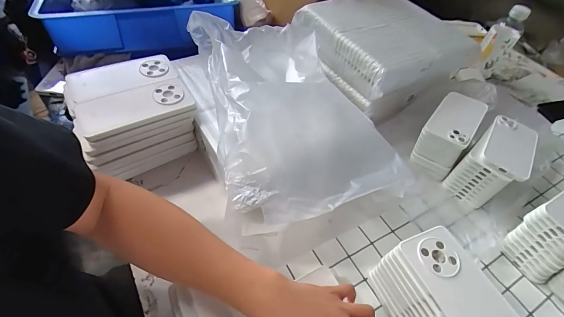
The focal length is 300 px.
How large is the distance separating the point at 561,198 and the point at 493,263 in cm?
13.7

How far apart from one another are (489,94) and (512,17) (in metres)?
0.213

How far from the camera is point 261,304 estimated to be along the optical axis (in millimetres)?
295

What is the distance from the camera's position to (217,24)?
0.516 metres

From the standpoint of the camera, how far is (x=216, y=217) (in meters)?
0.483

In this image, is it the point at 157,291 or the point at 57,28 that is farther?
the point at 57,28

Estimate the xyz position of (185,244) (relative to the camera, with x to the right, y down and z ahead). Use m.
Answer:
(-0.102, 0.090, 0.313)

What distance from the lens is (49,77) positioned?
2.414ft

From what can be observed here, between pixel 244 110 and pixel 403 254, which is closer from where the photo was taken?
pixel 403 254

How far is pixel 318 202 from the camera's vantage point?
0.397 metres

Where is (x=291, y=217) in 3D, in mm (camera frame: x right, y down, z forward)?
(12, 77, 388)

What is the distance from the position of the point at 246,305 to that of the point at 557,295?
47.9 cm

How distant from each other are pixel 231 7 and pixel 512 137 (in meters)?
0.617

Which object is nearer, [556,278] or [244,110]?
[244,110]

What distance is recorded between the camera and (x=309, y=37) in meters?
0.554

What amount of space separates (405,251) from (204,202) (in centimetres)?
31.4

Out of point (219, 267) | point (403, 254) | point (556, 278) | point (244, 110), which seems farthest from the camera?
point (556, 278)

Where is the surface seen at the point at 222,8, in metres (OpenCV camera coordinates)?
(-0.133, -0.335, 0.667)

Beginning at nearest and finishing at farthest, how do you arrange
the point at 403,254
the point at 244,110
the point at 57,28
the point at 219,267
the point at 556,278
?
the point at 219,267
the point at 403,254
the point at 244,110
the point at 556,278
the point at 57,28

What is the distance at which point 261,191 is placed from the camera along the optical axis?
37.8 centimetres

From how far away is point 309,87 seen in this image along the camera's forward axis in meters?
0.457

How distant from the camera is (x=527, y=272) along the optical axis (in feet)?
1.532

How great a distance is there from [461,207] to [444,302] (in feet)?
0.715
